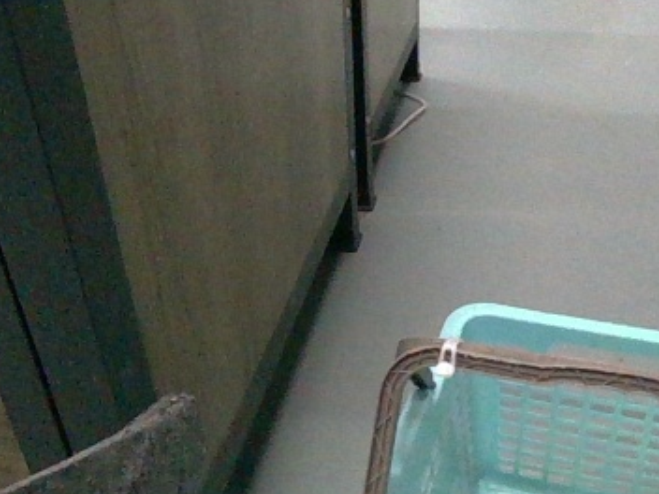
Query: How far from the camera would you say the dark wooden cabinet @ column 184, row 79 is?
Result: ~51.1 centimetres
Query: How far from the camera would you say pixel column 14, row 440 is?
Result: ~49.5 centimetres
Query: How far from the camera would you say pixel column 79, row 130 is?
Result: ~38.2 centimetres
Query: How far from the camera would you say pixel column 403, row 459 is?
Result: ~47.8 centimetres
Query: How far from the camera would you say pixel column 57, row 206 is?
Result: ~37.3 centimetres
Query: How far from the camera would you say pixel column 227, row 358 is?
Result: ~63.0 centimetres
